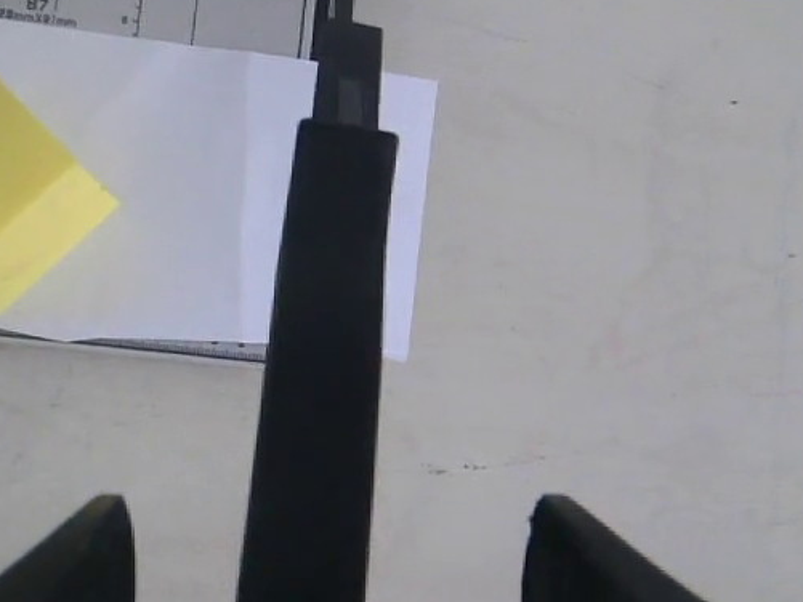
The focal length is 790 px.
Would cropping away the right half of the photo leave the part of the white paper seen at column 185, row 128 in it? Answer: yes
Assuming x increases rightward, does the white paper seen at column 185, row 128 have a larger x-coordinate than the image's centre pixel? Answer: no
